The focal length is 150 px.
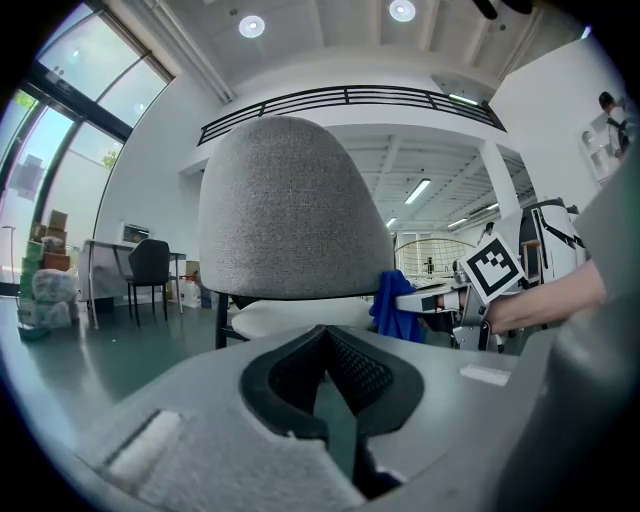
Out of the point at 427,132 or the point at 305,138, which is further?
the point at 427,132

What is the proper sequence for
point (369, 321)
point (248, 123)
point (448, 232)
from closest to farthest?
point (248, 123)
point (369, 321)
point (448, 232)

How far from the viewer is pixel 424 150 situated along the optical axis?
82.51 inches

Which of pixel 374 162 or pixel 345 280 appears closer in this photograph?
pixel 345 280

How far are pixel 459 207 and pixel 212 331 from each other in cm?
695.7

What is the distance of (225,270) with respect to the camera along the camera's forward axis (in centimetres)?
19.6

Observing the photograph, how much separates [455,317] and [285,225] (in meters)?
0.281

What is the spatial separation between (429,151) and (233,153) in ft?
10.799

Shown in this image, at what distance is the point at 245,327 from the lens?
32.3 cm

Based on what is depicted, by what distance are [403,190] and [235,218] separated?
4.406 meters

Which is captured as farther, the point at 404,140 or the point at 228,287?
the point at 404,140

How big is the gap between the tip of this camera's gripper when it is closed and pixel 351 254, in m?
0.113

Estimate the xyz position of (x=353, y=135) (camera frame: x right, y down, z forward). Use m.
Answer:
(0.421, -1.613, 1.729)

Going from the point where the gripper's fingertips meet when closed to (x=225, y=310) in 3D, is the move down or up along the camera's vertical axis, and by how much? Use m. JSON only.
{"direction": "down", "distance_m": 0.112}

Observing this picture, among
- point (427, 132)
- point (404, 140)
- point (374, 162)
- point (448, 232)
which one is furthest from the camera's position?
point (448, 232)

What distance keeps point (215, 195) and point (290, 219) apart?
131 mm

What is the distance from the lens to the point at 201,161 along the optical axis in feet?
6.298

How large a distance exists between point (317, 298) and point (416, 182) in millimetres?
4109

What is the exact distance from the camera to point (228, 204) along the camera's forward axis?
18.5 centimetres

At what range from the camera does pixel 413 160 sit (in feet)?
7.929

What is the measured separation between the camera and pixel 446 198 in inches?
145.27

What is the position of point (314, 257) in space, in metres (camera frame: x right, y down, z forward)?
(-0.010, 0.005, 0.190)

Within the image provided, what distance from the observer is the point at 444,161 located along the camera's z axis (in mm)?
2243

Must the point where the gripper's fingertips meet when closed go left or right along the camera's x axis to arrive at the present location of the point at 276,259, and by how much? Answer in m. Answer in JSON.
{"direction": "left", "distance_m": 0.065}

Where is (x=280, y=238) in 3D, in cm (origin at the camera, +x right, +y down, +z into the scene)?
(-5.2, -1.9, 18.2)

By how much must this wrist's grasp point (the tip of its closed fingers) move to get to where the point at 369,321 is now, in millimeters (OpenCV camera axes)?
(117, 128, 264)

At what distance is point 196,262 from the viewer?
8.549ft
